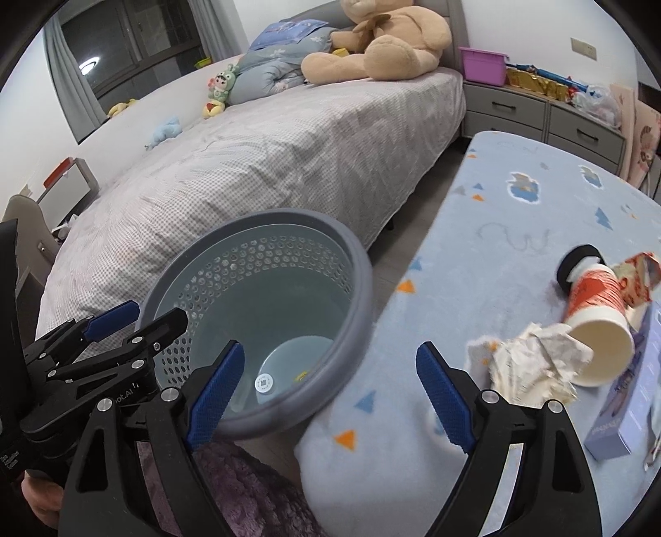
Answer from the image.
### whether the surface at <289, 319> is farther from the viewer than the surface at <489, 260>
Answer yes or no.
yes

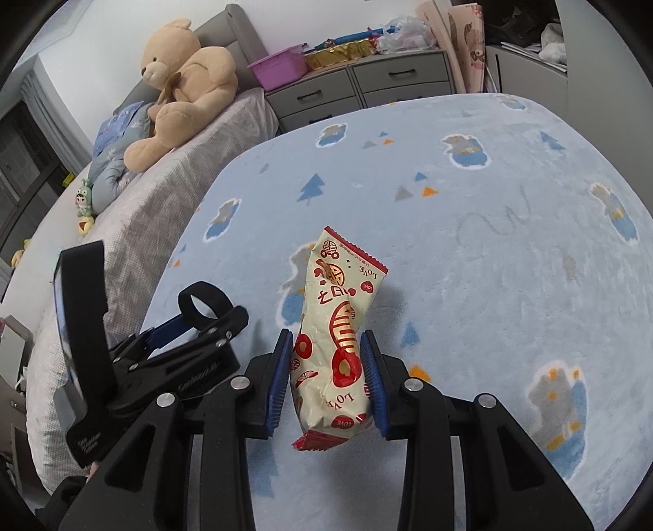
### whether the surface at <271, 334> is farther from the viewer than the surface at <390, 134>
Answer yes or no.
no

